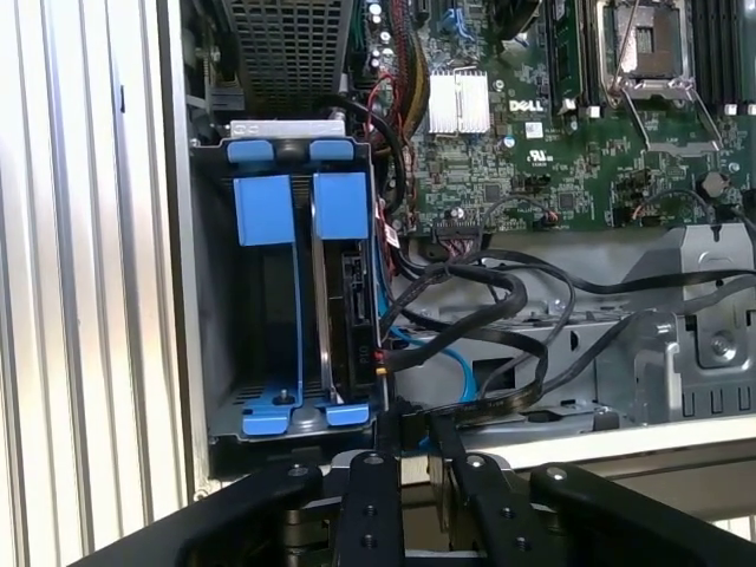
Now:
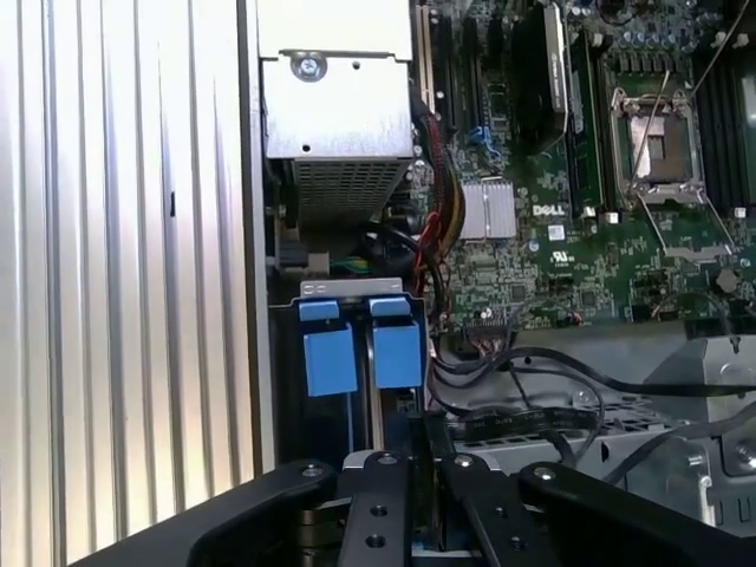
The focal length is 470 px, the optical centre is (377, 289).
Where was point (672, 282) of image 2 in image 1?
[656, 186]
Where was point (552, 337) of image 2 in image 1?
[527, 241]
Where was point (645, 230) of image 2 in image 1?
[629, 130]
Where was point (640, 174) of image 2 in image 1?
[626, 68]
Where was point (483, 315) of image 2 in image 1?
[454, 214]
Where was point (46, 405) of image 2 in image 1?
out of view
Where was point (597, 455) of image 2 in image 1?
[566, 343]
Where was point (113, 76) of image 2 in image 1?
out of view
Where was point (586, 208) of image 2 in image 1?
[566, 101]
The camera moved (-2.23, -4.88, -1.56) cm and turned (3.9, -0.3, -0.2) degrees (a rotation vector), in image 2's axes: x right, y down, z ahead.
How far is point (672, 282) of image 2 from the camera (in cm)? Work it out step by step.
In image 1: (656, 186)
Lens distortion: small
Without the rotation = (656, 186) rotated by (-3.9, 0.3, 0.2) degrees = (656, 220)
Disparity in y = 220 - 282 = -62 px
Pixels from centre = 220 - 289 = -69 px
Depth = (focal length * move down - pixels from centre * move ahead) / disparity = (470 * (-4.88) - (-69) * (-1.56)) / (-62) = (-2293.6 - 107.64) / (-62) = -2401.24 / (-62) = 38.7 cm
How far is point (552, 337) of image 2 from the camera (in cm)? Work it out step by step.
In image 1: (527, 241)
Lens distortion: small
Without the rotation = (527, 241) rotated by (-3.9, 0.3, 0.2) degrees = (529, 274)
Disparity in y = 274 - 337 = -63 px
Pixels from centre = 274 - 289 = -15 px
Depth = (focal length * move down - pixels from centre * move ahead) / disparity = (470 * (-4.88) - (-15) * (-1.56)) / (-63) = (-2293.6 - 23.4) / (-63) = -2317 / (-63) = 36.8 cm
